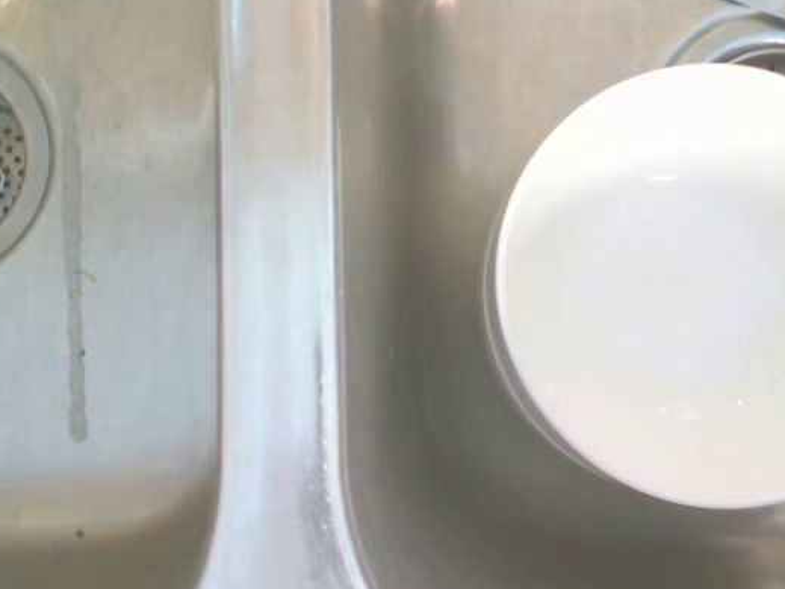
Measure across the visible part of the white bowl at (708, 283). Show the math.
Physical size ≈ 14.3 cm
Edge pixels: (703, 64), (703, 506)
Apparent size = 506 - 64 = 442 px
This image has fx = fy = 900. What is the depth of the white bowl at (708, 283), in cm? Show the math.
Depth = focal length * physical size / apparent size = 900 * 14.3 / 442 = 29.1 cm
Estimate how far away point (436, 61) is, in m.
0.41
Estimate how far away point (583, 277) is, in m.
0.31
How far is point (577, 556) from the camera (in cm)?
38.7
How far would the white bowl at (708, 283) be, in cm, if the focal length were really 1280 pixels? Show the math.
Depth = focal length * physical size / apparent size = 1280 * 14.3 / 442 = 41.4 cm
